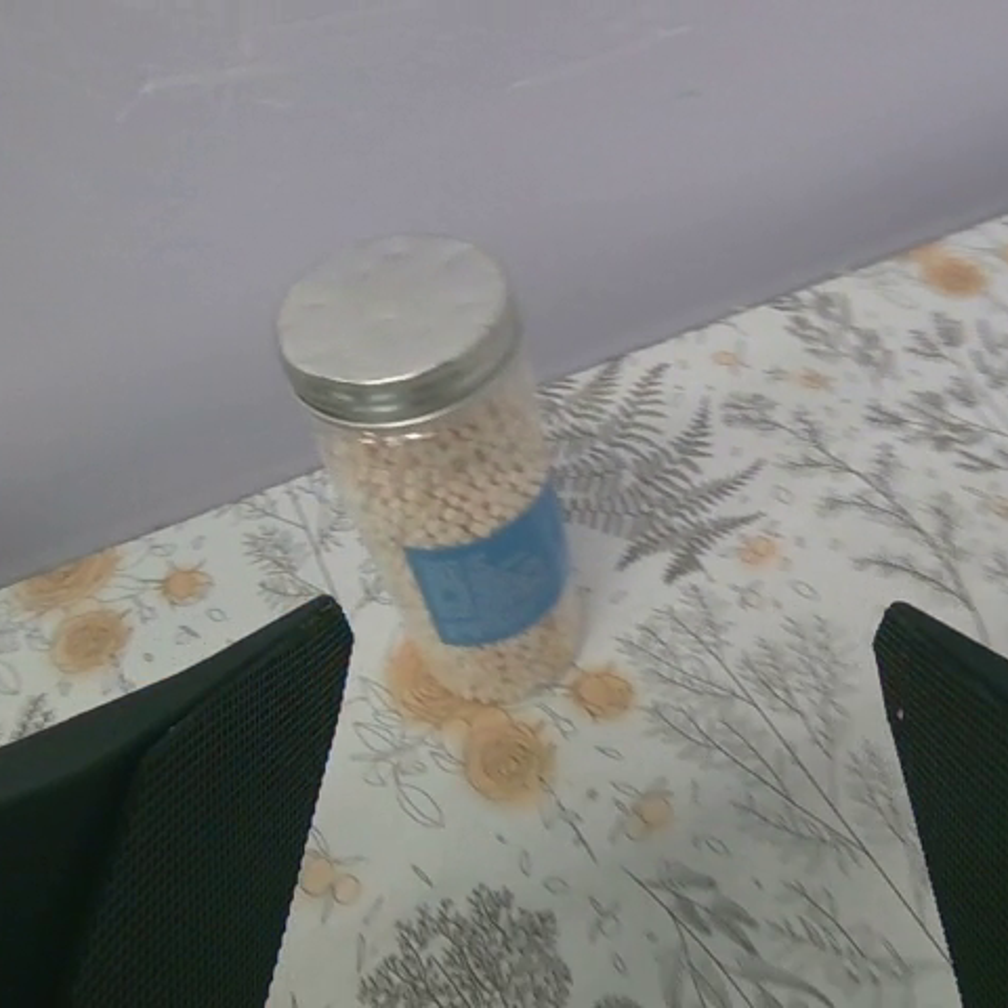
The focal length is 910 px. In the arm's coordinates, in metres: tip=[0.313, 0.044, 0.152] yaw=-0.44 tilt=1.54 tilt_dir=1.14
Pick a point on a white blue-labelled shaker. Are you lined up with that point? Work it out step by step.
White blue-labelled shaker: pixel (448, 494)
Where the gripper would land, going straight down: (663, 891)
Error right in the image ≈ -0.046 m
Error up in the image ≈ 0.066 m
Image right, in the arm's axes = (cos(yaw), sin(yaw)) = (cos(-0.44), sin(-0.44)) = (0.905, -0.426)
Image up, in the arm's axes = (-sin(yaw), cos(yaw)) = (0.426, 0.905)
Move = error right × image right + error up × image up = -0.046 × (0.905, -0.426) + 0.066 × (0.426, 0.905) = (-0.014, 0.079) m
Goal = tip + move = (0.313, 0.044) + (-0.014, 0.079) = (0.299, 0.123) m
Length of the move = √((-0.014)² + 0.079²) = 0.080 m
Lined up (within 0.02 m)? 0.080 ≥ 0.02, so no
